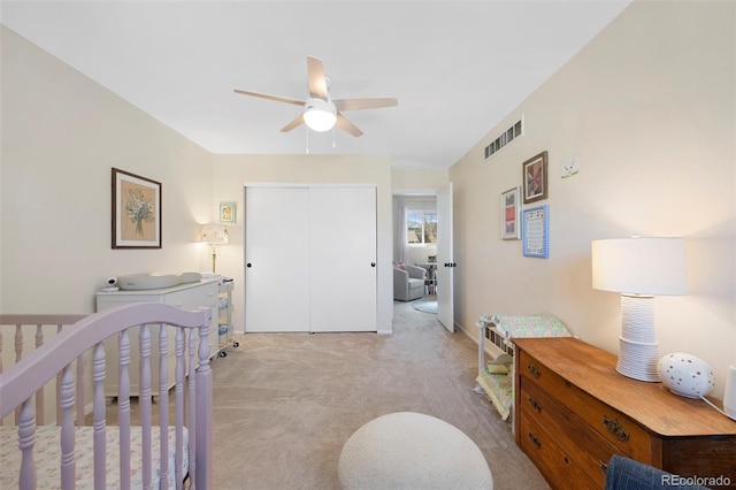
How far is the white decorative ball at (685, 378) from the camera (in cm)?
102.1
